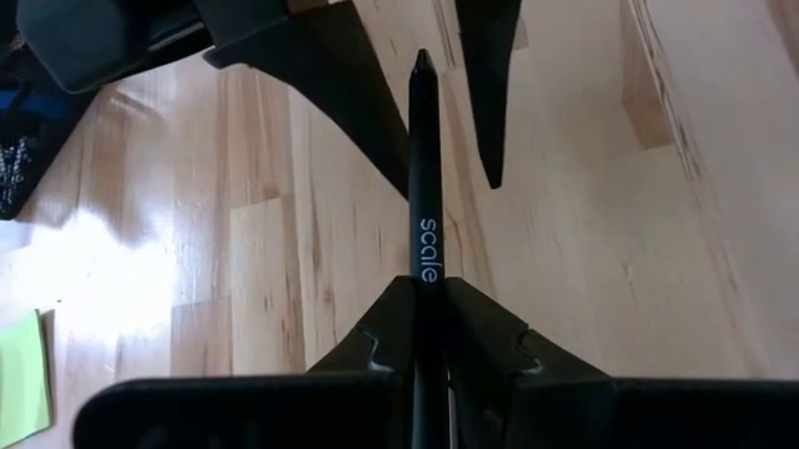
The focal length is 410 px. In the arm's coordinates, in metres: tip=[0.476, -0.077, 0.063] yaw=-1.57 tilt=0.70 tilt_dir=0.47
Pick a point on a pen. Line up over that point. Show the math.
Pen: at (426, 198)
Where the gripper would land: (486, 312)
Error right in the picture ≈ 0.002 m
Error up in the picture ≈ 0.023 m
Picture right, in the arm's axes = (cos(yaw), sin(yaw)) = (cos(-1.57), sin(-1.57)) = (0.001, -1.000)
Picture up, in the arm's axes = (-sin(yaw), cos(yaw)) = (1.000, 0.001)
Move = error right × picture right + error up × picture up = 0.002 × (0.001, -1.000) + 0.023 × (1.000, 0.001) = (0.023, -0.002) m
Target = tip + move = (0.476, -0.077) + (0.023, -0.002) = (0.499, -0.079) m
Distance to move = √(0.023² + (-0.002)²) = 0.023 m
Lined up already (within 0.02 m)? 0.023 ≥ 0.02, so no
